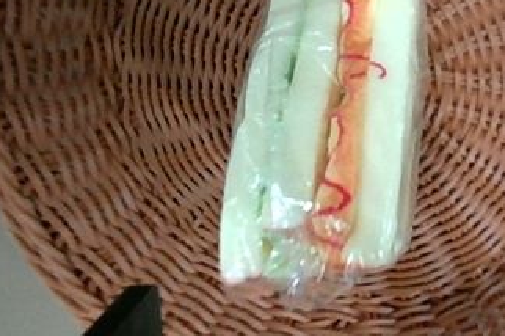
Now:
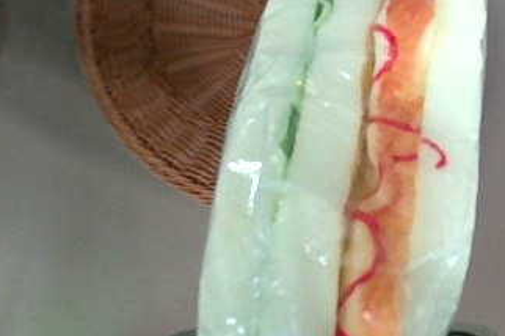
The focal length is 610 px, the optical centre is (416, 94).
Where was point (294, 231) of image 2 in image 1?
moved
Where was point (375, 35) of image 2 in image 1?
moved
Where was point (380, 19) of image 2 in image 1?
moved
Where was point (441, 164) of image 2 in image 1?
moved
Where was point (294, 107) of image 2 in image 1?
moved
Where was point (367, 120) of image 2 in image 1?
moved
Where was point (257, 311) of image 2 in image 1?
moved
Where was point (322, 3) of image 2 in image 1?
moved
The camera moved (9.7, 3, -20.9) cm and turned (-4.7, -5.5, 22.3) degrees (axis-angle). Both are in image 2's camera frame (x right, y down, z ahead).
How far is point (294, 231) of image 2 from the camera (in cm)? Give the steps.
Same point in image 1: it moved, so can't triangulate
Depth ≈ 10.9 cm
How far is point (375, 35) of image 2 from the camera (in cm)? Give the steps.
Same point in image 1: it moved, so can't triangulate
Depth ≈ 13.3 cm
